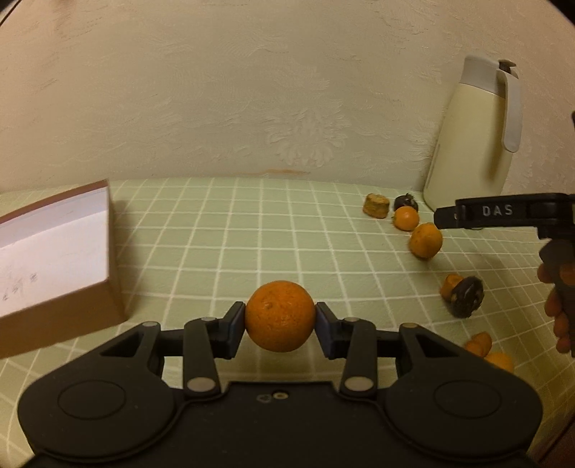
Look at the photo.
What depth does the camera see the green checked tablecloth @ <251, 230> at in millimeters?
Roughly 298 mm.
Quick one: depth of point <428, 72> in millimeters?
Roughly 331 mm.
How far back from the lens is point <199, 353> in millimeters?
Roughly 76 mm.
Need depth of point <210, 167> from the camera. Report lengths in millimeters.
Roughly 420 mm.
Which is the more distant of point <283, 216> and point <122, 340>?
Point <283, 216>.
